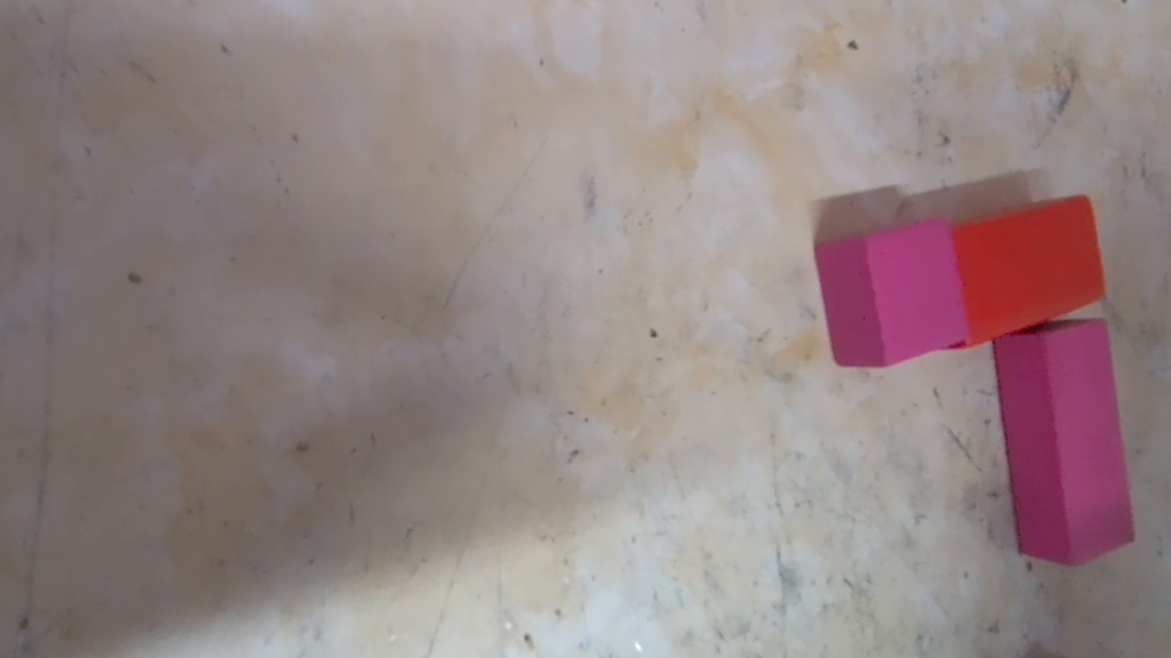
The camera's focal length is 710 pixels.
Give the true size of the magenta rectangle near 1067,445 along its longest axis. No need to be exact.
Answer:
6 centimetres
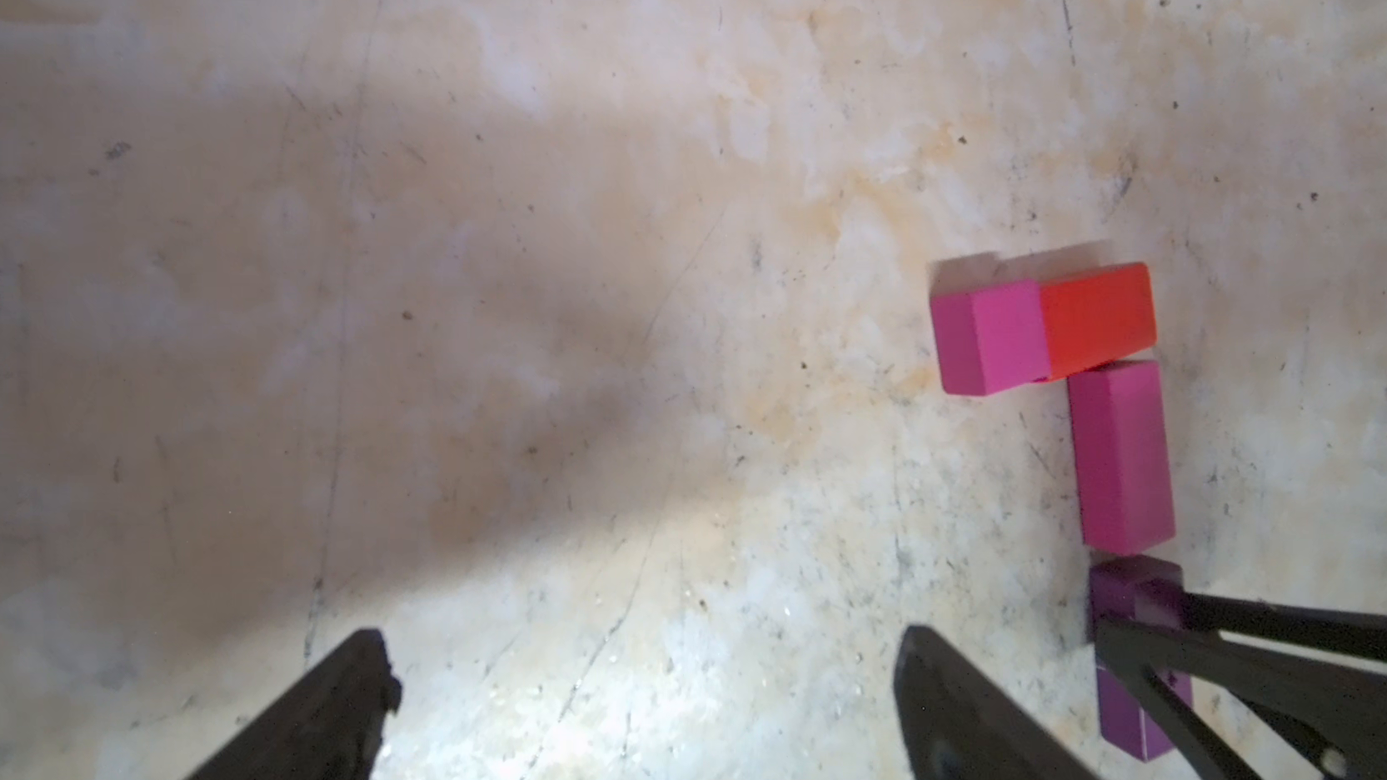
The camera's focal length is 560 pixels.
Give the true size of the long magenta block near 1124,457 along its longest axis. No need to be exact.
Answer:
6 centimetres
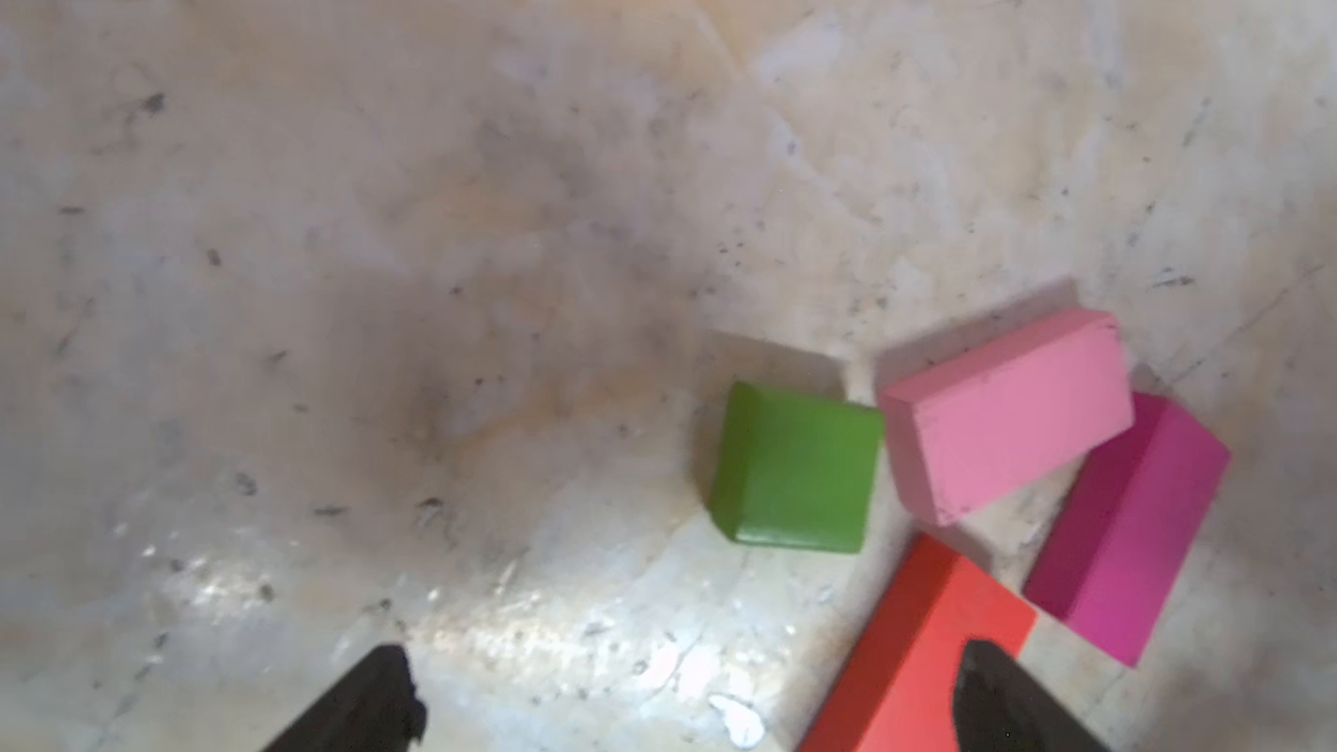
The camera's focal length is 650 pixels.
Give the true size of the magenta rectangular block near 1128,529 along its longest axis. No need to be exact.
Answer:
6 centimetres
